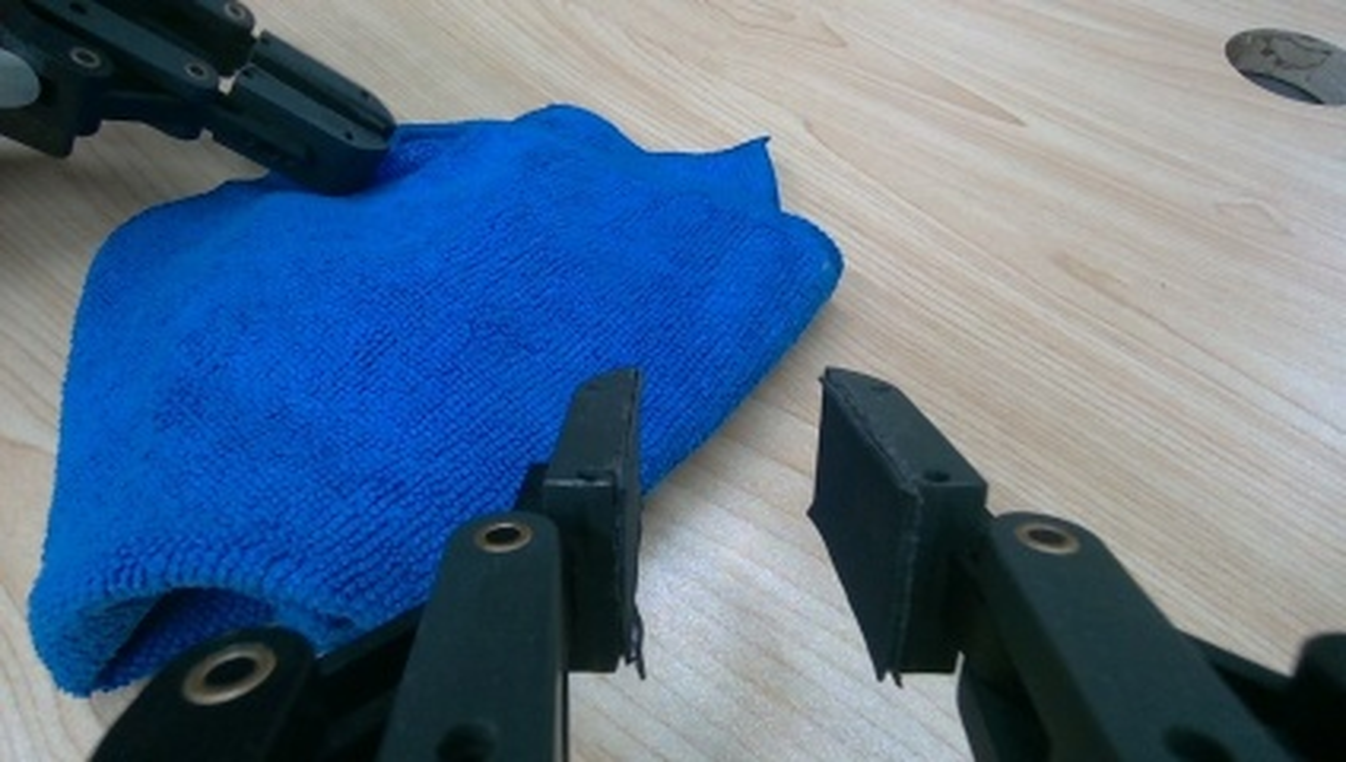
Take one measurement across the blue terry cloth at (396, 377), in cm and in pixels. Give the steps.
Real span ≈ 17.1 cm
Edges: (55, 487), (826, 240)
Span in pixels = √((826 − 55)² + (487 − 240)²) = 810 px
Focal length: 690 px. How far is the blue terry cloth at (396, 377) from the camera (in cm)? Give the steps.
Distance from the camera = focal length × real span ÷ span in pixels = 690 × 17.1 ÷ 810 = 14.6 cm
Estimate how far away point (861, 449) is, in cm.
8.5
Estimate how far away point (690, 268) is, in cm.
16.7
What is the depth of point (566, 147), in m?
0.20
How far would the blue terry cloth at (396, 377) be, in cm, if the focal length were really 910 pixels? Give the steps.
Distance from the camera = focal length × real span ÷ span in pixels = 910 × 17.1 ÷ 810 = 19.2 cm
